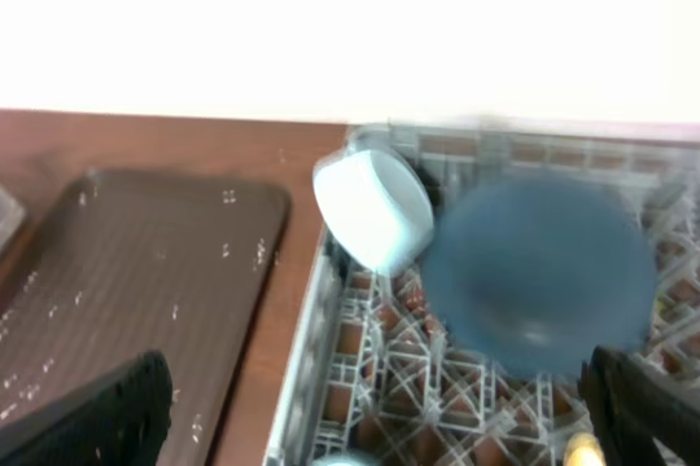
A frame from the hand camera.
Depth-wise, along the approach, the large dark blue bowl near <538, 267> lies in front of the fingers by 22 cm.
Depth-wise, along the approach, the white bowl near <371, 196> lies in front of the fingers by 24 cm.
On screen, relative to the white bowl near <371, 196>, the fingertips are lower.
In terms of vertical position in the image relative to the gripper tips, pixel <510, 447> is further down.
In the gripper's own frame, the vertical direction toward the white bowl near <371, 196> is down.
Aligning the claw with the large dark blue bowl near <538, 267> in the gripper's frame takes 13 cm to the right and 9 cm down.
